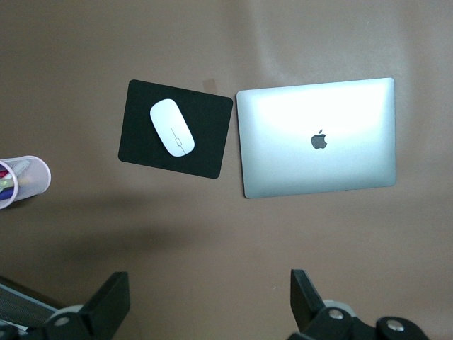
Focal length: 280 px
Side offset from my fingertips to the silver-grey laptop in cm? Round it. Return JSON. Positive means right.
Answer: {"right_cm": 19}
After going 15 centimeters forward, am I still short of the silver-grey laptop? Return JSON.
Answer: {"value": true}
